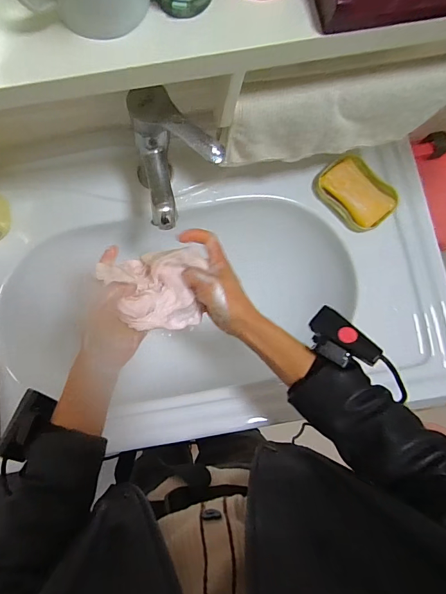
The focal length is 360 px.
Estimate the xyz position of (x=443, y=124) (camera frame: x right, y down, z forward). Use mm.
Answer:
(422, -337, 775)

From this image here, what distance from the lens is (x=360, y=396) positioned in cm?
35.6

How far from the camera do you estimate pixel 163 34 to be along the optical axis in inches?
11.01

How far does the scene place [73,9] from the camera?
246 millimetres

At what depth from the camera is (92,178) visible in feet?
1.820

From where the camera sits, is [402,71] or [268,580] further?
[402,71]

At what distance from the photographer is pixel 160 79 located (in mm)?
296

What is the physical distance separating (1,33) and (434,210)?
3.110ft

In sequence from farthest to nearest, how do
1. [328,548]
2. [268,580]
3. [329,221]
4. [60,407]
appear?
1. [329,221]
2. [60,407]
3. [328,548]
4. [268,580]

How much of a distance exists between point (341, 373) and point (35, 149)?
510 mm

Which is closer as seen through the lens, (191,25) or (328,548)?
(328,548)

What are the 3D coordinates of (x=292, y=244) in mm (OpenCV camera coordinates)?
(116, -91, 658)

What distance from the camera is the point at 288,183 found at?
2.017 ft

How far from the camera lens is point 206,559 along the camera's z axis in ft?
0.908

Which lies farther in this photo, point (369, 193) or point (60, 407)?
point (369, 193)

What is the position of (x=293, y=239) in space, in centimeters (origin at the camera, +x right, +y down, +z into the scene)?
(11.7, -10.0, 65.3)

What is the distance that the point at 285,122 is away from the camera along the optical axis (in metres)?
0.401

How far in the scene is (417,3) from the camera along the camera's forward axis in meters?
0.318

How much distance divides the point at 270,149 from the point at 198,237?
146 millimetres

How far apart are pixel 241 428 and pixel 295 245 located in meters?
0.324

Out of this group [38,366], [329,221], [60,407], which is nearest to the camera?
[60,407]

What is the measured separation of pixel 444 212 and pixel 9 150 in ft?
3.027

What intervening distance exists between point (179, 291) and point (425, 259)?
394 millimetres
